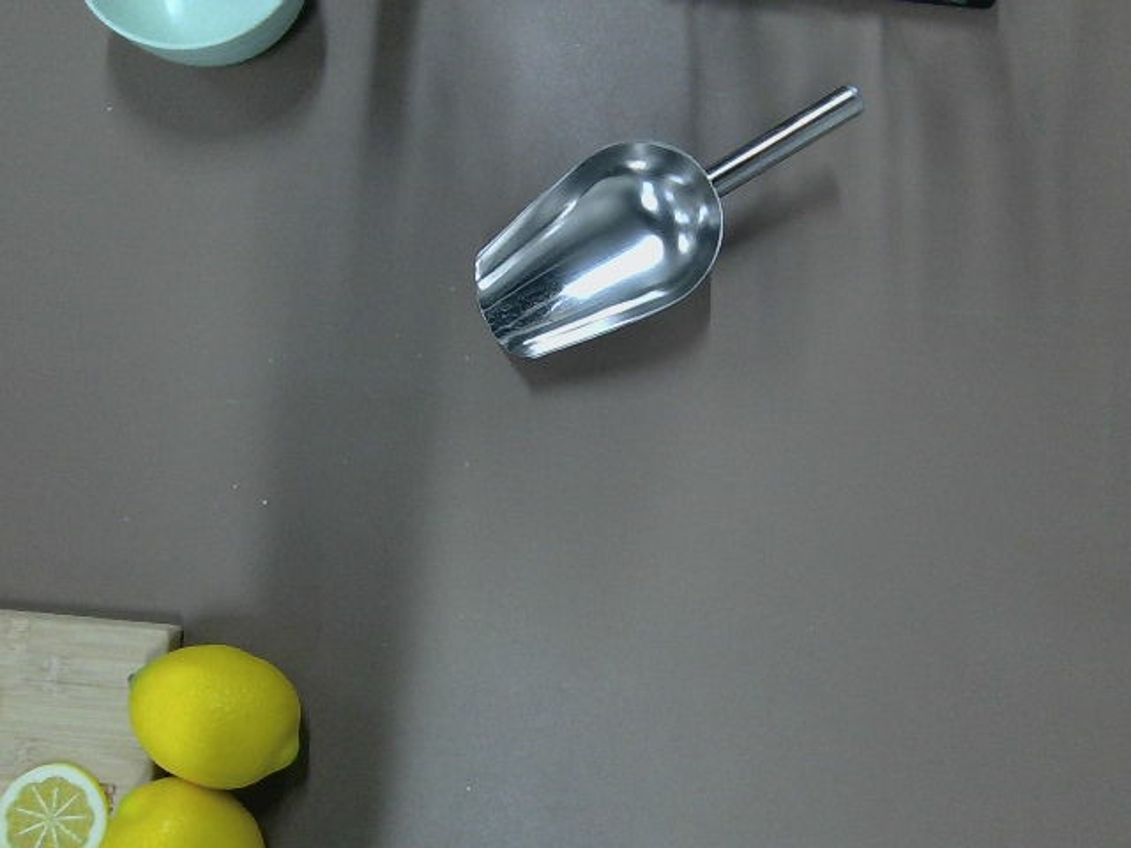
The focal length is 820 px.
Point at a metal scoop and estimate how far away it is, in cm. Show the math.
Location: (619, 242)
Edges: (640, 142), (706, 275)
Apparent span = √((706 − 640)² + (275 − 142)²) = 148 px
Physical span ≈ 8.4 cm
Distance = focal length × physical span ÷ apparent span = 820 × 8.4 ÷ 148 = 46.5 cm
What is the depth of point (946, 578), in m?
0.470
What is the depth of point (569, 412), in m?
0.480
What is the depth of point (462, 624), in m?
0.465
